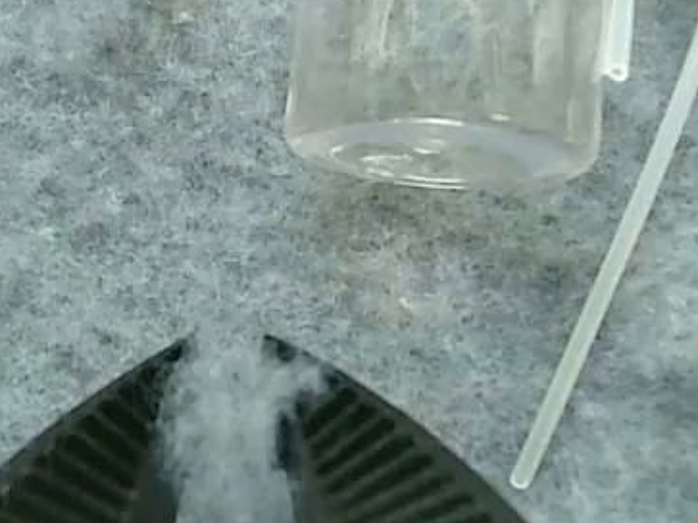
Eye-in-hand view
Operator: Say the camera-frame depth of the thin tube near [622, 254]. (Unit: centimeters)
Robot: about 14.1 centimeters
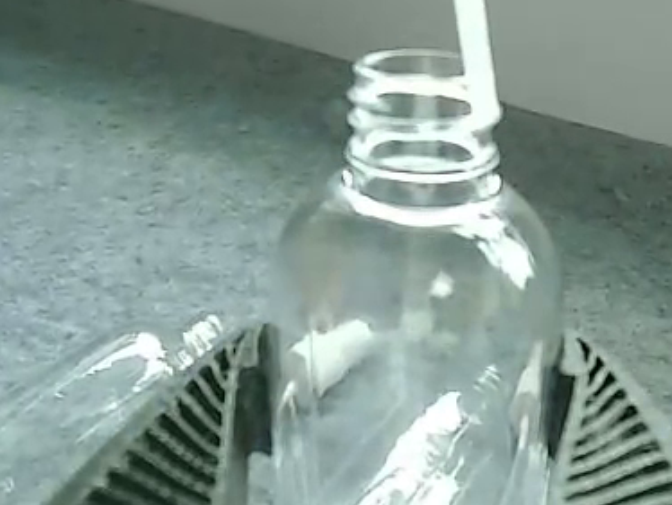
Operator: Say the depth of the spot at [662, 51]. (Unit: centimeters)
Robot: about 42.6 centimeters
